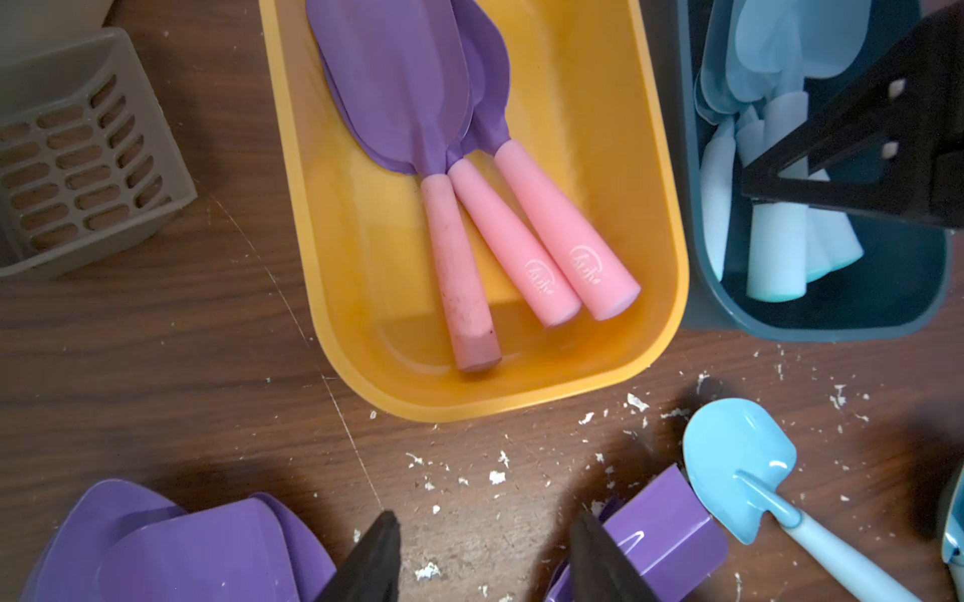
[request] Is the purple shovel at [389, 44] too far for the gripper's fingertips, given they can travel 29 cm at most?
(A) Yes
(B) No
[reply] (B)
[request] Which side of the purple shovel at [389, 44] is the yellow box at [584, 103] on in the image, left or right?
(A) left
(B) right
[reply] (B)
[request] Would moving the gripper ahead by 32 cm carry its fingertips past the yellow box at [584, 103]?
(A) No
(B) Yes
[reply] (B)
